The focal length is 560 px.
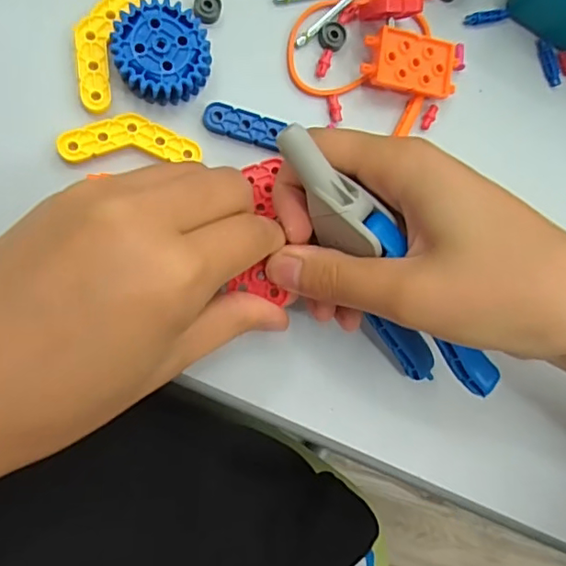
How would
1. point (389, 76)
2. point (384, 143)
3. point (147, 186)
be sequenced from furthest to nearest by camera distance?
point (389, 76)
point (384, 143)
point (147, 186)

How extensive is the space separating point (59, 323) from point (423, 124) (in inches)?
7.90

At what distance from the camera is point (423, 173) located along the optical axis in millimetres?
192

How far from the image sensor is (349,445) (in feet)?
0.85

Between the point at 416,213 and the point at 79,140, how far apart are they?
14.1cm

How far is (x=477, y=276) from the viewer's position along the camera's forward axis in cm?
17.8

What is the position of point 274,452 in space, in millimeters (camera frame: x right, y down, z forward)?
(-6, 109, 360)

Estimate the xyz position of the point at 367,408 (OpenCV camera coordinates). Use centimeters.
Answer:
(4.0, 5.9, 26.3)

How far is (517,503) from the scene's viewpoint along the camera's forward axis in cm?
28.4

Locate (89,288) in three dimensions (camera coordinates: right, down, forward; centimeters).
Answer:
(-5.1, 0.2, 14.7)

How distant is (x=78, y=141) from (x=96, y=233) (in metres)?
0.10

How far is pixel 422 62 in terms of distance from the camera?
0.865 feet

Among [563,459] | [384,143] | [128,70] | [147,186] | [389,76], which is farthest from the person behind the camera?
[563,459]

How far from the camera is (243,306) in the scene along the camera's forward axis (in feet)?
0.70

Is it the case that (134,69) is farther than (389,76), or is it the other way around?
(389,76)

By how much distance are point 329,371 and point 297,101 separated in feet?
0.41

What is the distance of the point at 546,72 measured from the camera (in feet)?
0.97

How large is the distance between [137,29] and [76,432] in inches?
6.30

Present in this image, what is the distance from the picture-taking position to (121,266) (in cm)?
14.9

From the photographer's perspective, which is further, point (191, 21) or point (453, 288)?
point (191, 21)

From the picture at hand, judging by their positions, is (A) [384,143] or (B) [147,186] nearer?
(B) [147,186]

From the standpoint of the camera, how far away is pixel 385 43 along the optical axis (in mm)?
257

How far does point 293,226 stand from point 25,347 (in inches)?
4.30
